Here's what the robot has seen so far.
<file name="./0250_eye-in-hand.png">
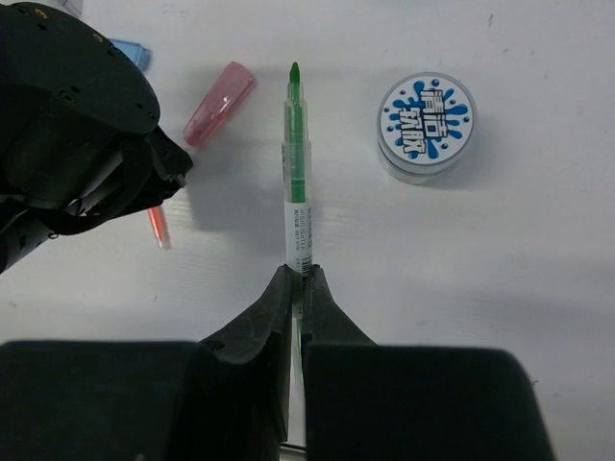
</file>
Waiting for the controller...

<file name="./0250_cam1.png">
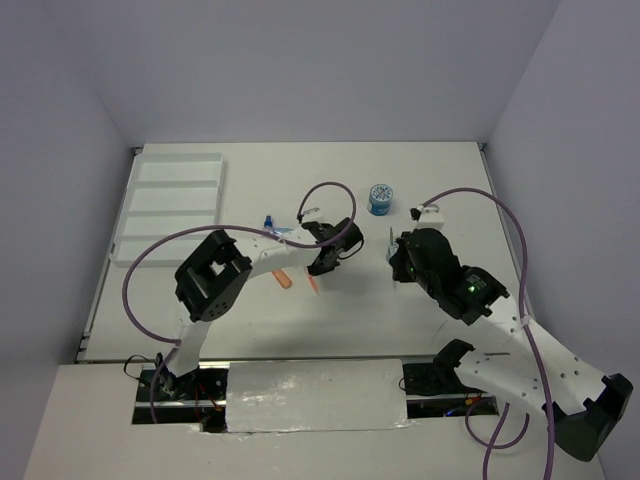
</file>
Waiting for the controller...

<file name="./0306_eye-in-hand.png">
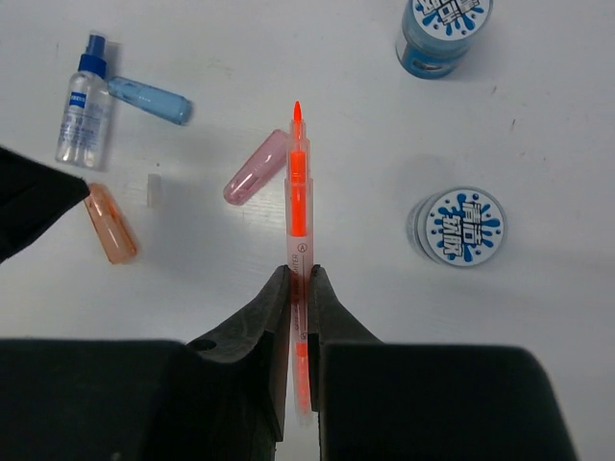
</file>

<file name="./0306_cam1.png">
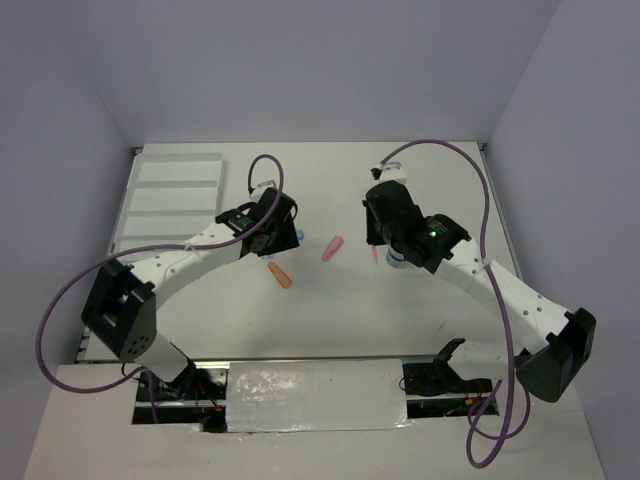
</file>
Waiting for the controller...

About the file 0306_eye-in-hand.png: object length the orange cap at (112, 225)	8.5 centimeters
